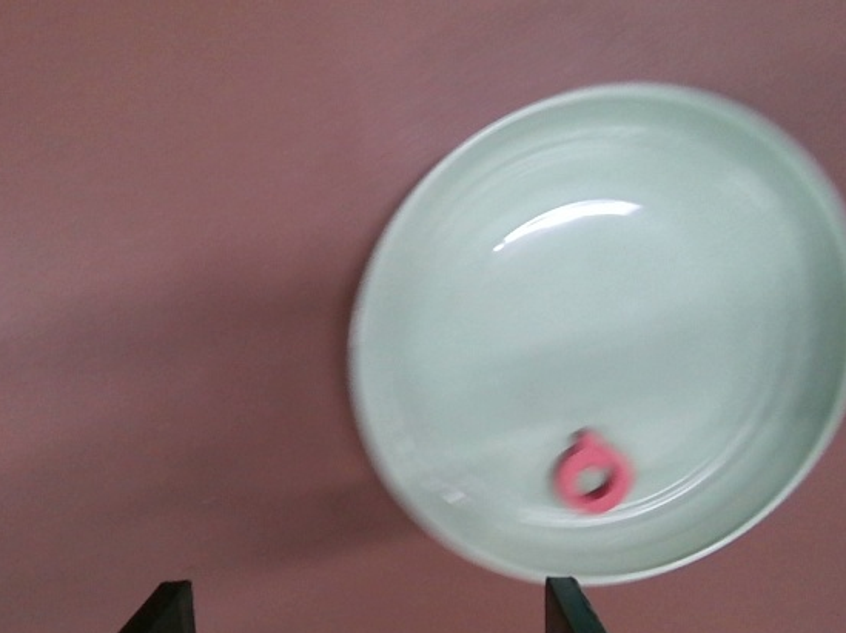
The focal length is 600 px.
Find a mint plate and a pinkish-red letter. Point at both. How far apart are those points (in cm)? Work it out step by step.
Mint plate: pixel (421, 308), depth ≈ 24.6 cm
Pinkish-red letter: pixel (590, 473), depth ≈ 26.5 cm
Difference in the image plane ≈ 10.4 cm
Depth difference = 26.5 - 24.6 = 1.9 cm
Distance = √(difference in the image plane² + depth difference²) = √(10.4² + 1.9²) = 10.6 cm
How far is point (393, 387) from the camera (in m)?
0.246
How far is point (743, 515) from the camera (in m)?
0.254
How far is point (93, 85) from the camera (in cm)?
22.9
